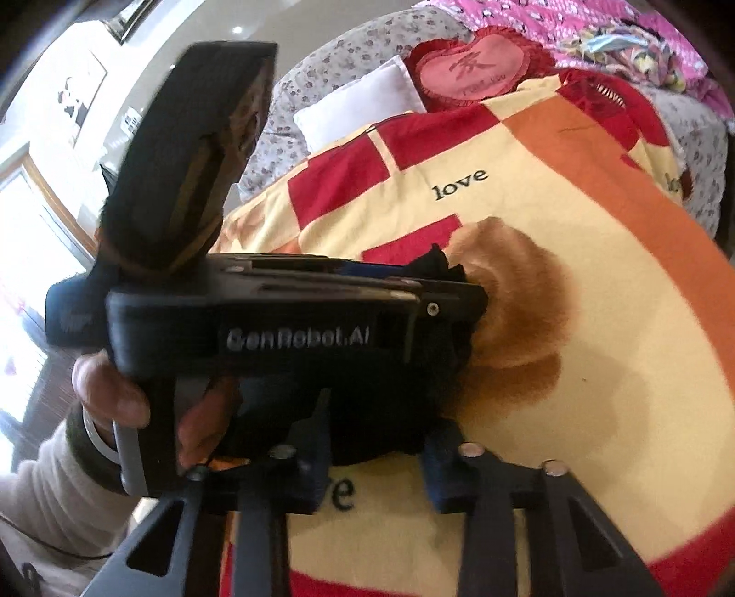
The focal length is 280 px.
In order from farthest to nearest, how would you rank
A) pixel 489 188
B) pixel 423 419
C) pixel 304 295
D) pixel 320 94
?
pixel 320 94 → pixel 489 188 → pixel 423 419 → pixel 304 295

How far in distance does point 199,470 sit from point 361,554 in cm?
8.0

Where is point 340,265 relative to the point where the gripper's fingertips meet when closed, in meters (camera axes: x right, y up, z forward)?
(-0.017, 0.069, 0.019)

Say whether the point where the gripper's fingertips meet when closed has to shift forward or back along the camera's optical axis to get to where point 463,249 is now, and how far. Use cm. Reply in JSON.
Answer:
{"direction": "forward", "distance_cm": 4.6}

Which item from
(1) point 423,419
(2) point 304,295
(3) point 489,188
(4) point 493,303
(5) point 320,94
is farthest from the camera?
(5) point 320,94

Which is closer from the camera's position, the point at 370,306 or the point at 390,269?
the point at 370,306

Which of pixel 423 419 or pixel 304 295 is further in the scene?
pixel 423 419

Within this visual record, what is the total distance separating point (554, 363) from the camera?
3.96 inches

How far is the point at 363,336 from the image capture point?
6.5 cm

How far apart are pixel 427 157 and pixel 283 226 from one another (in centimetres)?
19.1

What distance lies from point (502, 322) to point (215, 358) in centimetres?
12.2

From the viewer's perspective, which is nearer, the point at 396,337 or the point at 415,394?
the point at 396,337

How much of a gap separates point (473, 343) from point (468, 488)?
80mm

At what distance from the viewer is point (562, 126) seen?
0.551 ft

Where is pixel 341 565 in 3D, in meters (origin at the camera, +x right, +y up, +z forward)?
(-0.013, -0.108, 0.093)

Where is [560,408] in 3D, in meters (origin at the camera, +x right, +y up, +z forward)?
(0.075, -0.032, 0.089)

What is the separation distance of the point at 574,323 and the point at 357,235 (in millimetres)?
212

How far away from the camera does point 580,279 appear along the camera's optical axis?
0.111 m

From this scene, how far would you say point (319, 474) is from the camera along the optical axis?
0.074 meters

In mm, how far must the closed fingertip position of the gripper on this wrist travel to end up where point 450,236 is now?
132

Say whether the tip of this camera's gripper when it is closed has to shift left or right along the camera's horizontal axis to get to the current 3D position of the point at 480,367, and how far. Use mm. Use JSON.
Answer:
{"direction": "right", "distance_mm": 50}

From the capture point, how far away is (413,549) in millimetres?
86

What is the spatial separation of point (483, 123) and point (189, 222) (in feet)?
0.968

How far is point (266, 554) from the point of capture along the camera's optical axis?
0.041 meters

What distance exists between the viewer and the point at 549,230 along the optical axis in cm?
13.9

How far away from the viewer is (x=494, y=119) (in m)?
0.214

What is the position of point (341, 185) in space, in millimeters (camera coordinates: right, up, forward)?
(-33, 161, 295)
